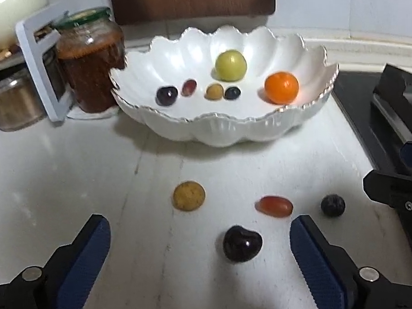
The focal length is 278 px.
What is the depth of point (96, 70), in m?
0.35
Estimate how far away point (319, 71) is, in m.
0.33
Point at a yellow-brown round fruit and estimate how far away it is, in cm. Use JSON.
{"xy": [188, 195], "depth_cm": 23.2}
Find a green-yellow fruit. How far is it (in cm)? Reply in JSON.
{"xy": [230, 66], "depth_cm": 39.0}
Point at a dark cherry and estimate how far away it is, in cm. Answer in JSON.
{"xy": [242, 243], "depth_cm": 18.9}
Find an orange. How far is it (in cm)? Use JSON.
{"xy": [281, 87], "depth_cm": 32.9}
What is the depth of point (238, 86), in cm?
39.6
